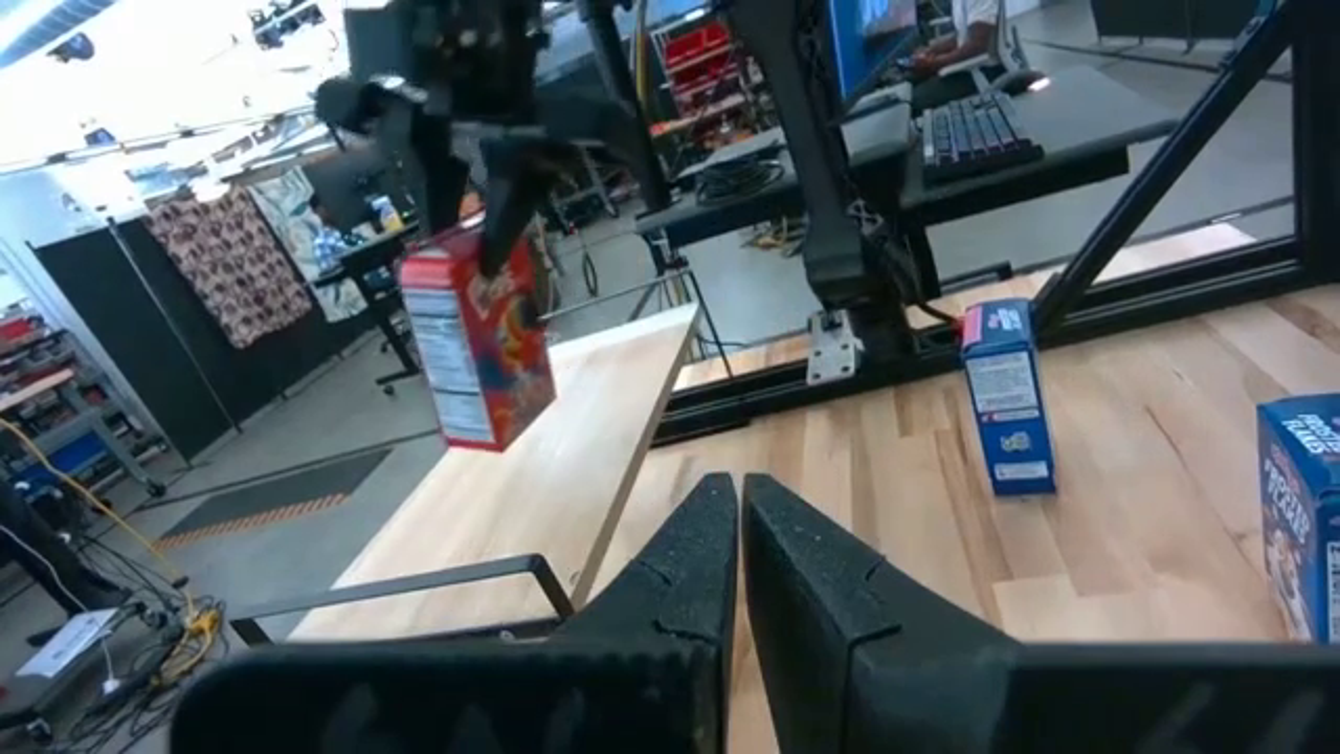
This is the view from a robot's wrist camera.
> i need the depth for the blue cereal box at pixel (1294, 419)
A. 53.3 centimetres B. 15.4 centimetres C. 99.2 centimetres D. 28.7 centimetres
D
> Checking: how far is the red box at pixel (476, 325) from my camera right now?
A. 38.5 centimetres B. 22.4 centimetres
A
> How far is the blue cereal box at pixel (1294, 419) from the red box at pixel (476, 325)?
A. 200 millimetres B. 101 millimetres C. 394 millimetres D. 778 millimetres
C
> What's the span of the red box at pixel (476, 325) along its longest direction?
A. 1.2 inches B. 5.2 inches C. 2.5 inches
B
